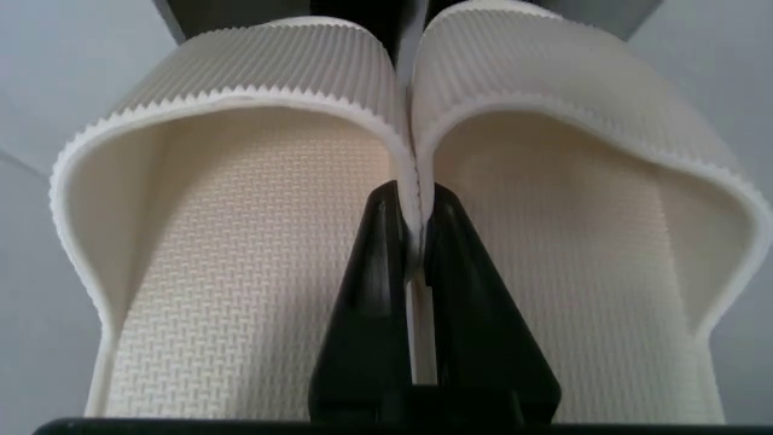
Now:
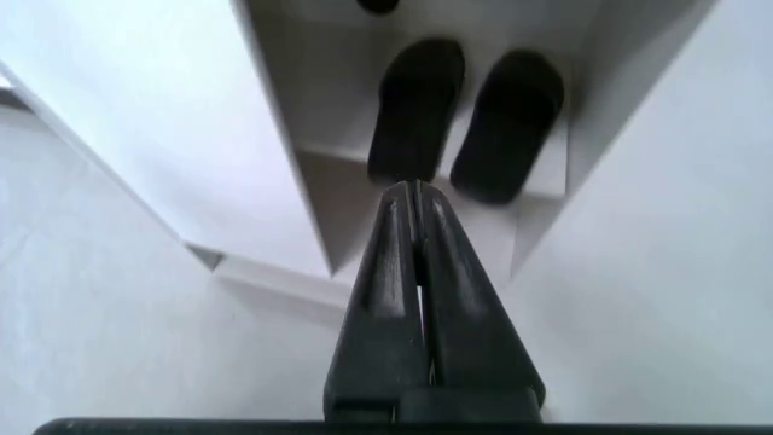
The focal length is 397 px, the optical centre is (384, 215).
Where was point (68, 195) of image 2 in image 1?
out of view
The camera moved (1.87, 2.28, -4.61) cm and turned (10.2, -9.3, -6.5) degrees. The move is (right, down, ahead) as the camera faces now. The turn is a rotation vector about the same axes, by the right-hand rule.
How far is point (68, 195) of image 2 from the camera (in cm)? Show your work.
In image 1: out of view, so can't triangulate
Estimated depth ≈ 88.0 cm
